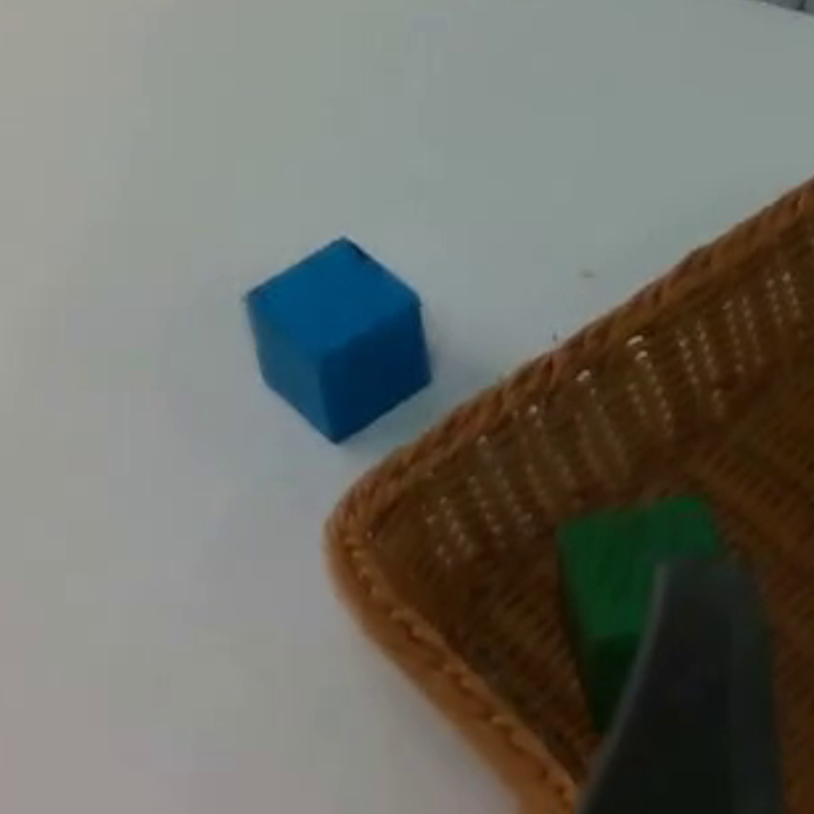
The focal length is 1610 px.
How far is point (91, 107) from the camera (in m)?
0.806
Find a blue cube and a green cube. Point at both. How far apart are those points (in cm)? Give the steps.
Blue cube: at (336, 323), depth ≈ 60.8 cm
Green cube: at (611, 551), depth ≈ 50.8 cm
Offset in the image plane ≈ 12.1 cm
Depth offset = 60.8 - 50.8 = 10.0 cm
Distance = sqrt(offset in the image plane^2 + depth offset^2) = sqrt(12.1^2 + 10.0^2) = 15.7 cm
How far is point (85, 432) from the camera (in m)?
0.638
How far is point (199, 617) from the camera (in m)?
0.570
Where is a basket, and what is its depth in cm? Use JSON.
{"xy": [717, 384], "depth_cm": 61.2}
